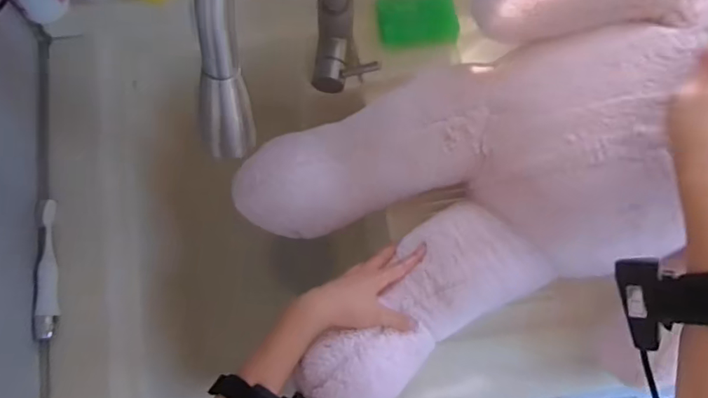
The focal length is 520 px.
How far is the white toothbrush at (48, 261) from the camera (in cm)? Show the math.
Edge pixels: (47, 199), (46, 340)
Real size across the view: about 17.2 cm
Apparent size = sqrt((47 - 46)^2 + (340 - 199)^2) = 141 px
Distance from the camera = focal length * real size / apparent size = 520 * 17.2 / 141 = 63.4 cm
